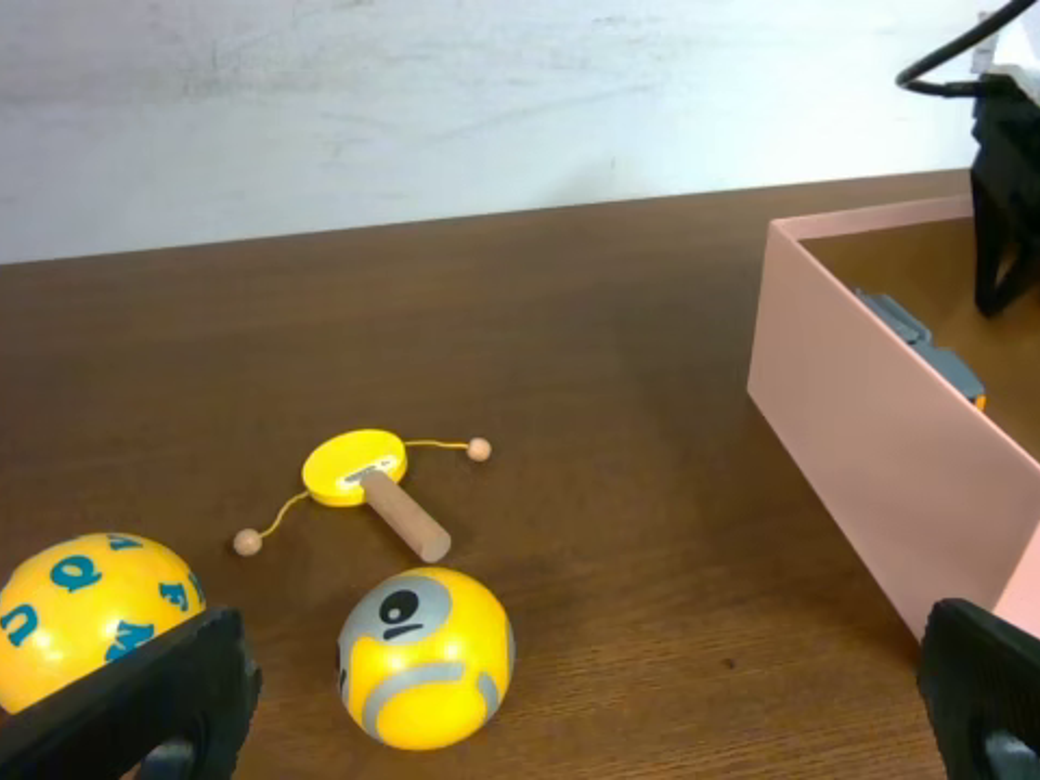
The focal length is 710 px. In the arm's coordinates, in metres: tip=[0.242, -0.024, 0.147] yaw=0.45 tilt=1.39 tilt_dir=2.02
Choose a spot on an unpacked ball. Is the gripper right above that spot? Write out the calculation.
Unpacked ball: at (425, 648)
Going straight down, the gripper lands: below the image
Offset right in the image ≈ -0.052 m
Offset up in the image ≈ 0.067 m
Image right, in the arm's axes = (cos(yaw), sin(yaw)) = (cos(0.45), sin(0.45)) = (0.900, 0.435)
Image up, in the arm's axes = (-sin(yaw), cos(yaw)) = (-0.435, 0.900)
Move = offset right × image right + offset up × image up = -0.052 × (0.900, 0.435) + 0.067 × (-0.435, 0.900) = (-0.076, 0.038) m
Goal = tip + move = (0.242, -0.024) + (-0.076, 0.038) = (0.166, 0.014) m
Length of the move = √((-0.076)² + 0.038²) = 0.085 m
Lined up (within 0.02 m)? 0.085 ≥ 0.02, so no
